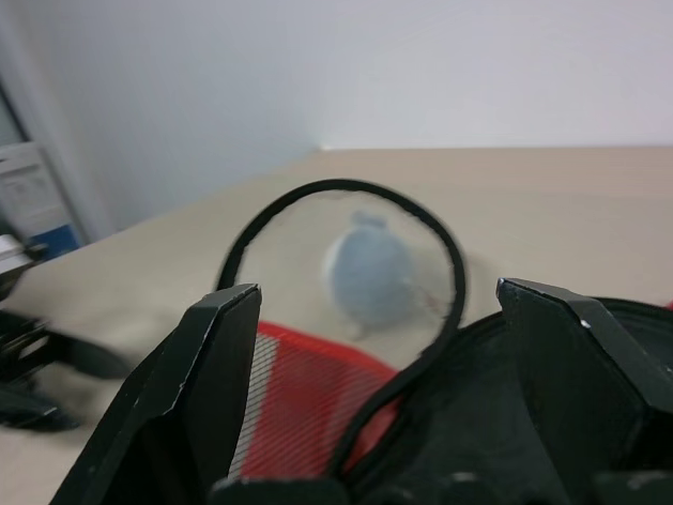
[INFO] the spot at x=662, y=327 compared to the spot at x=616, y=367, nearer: the spot at x=616, y=367
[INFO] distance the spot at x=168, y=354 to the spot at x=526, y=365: 2.8 inches
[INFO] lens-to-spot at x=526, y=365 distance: 3.5 inches
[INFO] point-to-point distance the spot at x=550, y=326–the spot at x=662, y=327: 8.1 inches
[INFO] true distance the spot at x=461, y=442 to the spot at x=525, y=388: 5.1 inches
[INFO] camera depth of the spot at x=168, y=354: 2.6 inches
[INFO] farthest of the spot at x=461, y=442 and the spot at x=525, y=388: the spot at x=461, y=442
